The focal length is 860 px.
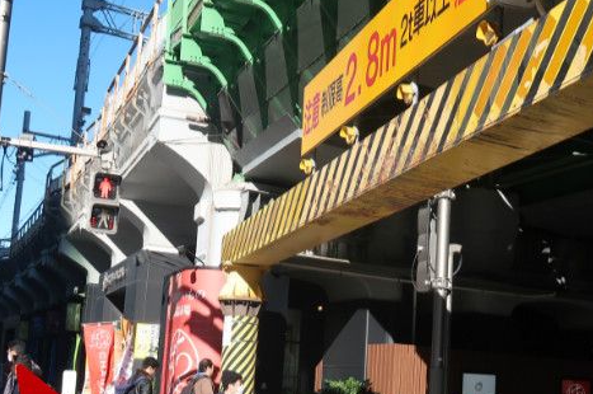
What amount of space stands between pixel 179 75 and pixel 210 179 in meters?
2.31

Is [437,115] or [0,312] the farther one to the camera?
[0,312]

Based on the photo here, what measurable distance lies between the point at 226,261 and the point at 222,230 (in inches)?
69.9

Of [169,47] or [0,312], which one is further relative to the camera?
[0,312]

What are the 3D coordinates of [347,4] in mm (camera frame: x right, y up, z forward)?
(761, 2801, 12856)

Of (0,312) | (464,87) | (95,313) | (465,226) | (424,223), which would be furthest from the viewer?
(0,312)

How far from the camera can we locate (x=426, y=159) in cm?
882

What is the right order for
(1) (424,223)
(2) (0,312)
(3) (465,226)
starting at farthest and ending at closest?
(2) (0,312) → (3) (465,226) → (1) (424,223)

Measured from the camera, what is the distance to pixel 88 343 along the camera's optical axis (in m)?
25.3

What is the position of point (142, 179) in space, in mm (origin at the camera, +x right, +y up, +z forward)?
(-3702, 391, 21417)

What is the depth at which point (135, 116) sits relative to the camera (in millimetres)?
20685

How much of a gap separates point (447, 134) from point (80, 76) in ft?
136

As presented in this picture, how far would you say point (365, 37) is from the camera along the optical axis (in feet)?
37.9

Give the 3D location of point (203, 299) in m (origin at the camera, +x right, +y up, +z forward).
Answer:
(-1.80, -2.01, 16.99)

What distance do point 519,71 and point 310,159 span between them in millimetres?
6096

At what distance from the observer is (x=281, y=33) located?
14.7 metres

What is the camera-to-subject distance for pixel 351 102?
11.7 meters

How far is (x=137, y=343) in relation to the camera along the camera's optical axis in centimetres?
2009

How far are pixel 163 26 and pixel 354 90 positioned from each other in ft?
29.2

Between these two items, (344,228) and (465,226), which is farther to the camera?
(465,226)

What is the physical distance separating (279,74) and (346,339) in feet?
22.2

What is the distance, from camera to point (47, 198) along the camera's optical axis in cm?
3474

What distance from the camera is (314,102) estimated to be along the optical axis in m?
13.2
